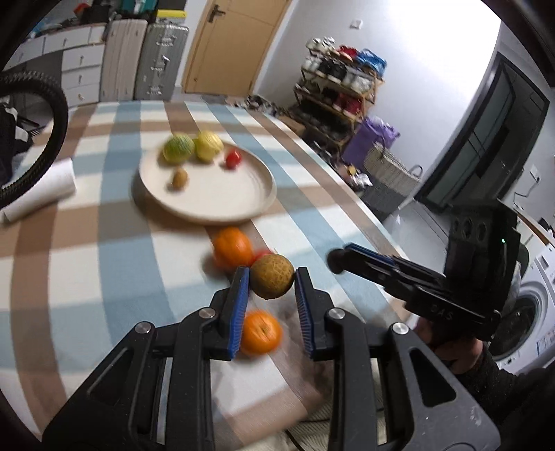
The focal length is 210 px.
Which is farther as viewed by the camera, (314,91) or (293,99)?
(293,99)

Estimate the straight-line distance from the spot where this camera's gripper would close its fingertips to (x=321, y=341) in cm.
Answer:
7.0

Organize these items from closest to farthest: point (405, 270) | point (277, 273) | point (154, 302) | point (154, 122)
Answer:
point (277, 273)
point (154, 302)
point (405, 270)
point (154, 122)

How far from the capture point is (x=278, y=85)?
7.522 ft

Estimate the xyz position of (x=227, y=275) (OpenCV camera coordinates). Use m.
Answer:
(-0.047, 0.061, 0.215)

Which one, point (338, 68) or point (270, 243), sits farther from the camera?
point (338, 68)

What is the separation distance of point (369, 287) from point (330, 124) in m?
1.71

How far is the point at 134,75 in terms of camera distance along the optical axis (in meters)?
1.13

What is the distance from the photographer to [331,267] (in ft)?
0.60

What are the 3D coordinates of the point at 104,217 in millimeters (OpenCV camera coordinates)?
(-198, 0, 195)

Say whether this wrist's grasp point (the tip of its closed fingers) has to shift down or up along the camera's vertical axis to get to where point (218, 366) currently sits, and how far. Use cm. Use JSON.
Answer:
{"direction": "down", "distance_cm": 9.2}

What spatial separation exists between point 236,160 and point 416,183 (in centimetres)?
117.9

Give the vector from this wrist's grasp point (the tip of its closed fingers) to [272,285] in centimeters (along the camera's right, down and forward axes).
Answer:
(0.0, 0.2, -1.9)

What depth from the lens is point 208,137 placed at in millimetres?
311

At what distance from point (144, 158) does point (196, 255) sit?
0.521 feet

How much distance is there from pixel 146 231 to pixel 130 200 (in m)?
0.06

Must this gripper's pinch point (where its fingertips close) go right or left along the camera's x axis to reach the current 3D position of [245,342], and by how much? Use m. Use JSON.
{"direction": "left", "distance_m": 0.021}

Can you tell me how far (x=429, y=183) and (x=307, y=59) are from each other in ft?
5.81

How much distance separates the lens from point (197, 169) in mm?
314

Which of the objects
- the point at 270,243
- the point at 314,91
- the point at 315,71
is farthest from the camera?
the point at 314,91

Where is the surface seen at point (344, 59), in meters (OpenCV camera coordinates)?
(0.581, -1.261, 1.281)

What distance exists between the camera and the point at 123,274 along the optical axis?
0.543 ft

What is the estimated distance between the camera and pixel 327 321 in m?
0.07

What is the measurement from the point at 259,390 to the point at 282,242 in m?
0.18

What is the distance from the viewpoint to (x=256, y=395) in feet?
0.44

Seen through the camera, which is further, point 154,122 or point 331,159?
point 331,159

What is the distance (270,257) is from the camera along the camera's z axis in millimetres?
121
